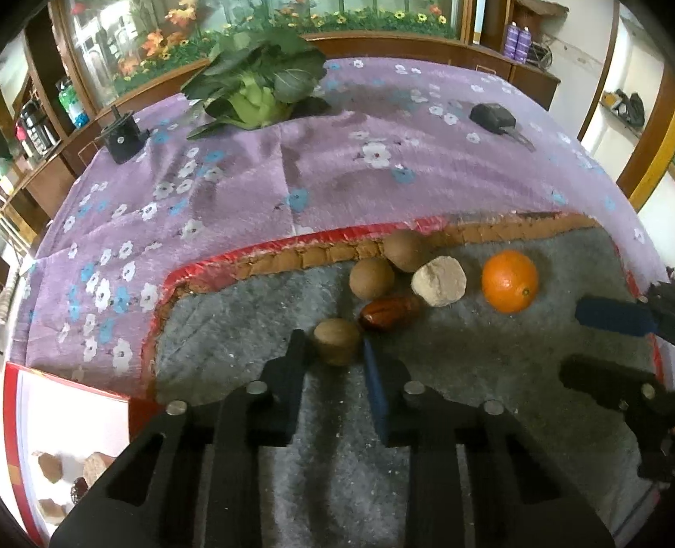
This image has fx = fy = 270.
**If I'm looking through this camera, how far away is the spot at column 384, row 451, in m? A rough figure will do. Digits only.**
0.10

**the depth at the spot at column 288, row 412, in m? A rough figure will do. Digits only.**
0.07

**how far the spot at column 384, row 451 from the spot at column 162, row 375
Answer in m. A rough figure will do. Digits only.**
0.12

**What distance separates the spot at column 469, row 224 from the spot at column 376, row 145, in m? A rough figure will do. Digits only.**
0.10

